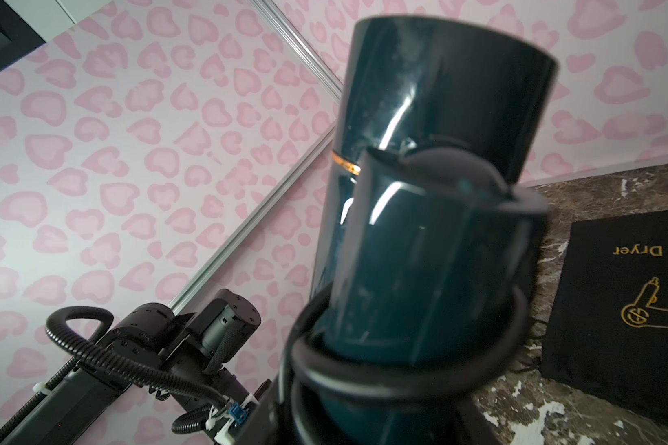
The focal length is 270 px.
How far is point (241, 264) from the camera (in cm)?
71.3
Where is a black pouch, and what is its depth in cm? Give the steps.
Position in the image: (651, 336)
Edge pixels: (648, 213), (648, 416)
Apparent size = 416 - 213 = 203 px
Actual size ≈ 24.3 cm
Depth = focal length × actual size / apparent size = 270 × 24.3 / 203 = 32.3 cm
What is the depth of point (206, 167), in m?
0.692
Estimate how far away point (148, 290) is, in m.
0.628
